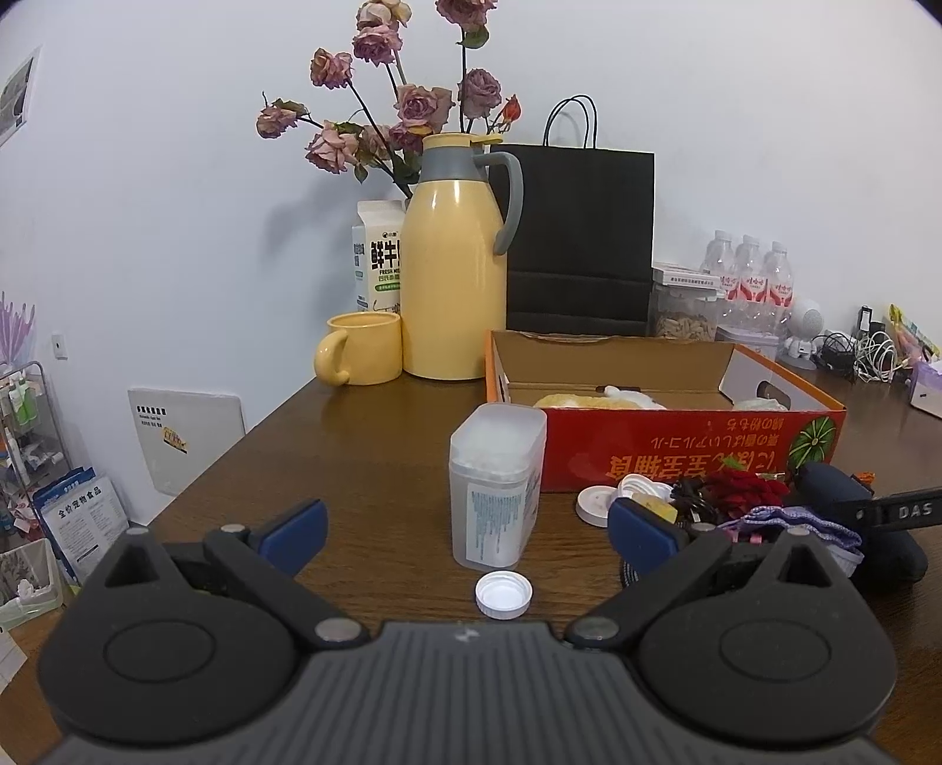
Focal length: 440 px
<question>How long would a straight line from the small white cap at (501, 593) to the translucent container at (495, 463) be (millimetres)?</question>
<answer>That's roughly 71 millimetres.</answer>
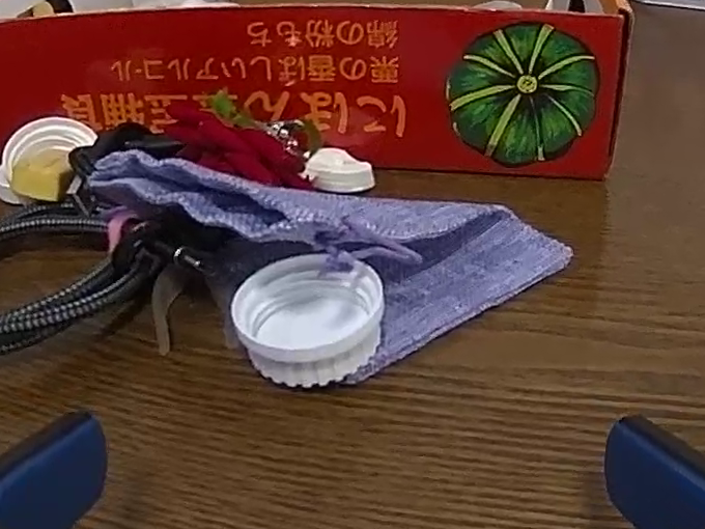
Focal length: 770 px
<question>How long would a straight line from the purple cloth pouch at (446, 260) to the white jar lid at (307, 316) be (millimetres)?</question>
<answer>That's roughly 62 millimetres.</answer>
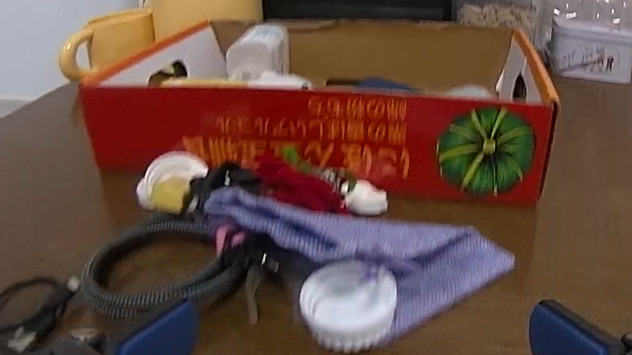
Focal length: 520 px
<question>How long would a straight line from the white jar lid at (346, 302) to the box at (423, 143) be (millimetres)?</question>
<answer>That's roughly 126 millimetres.</answer>
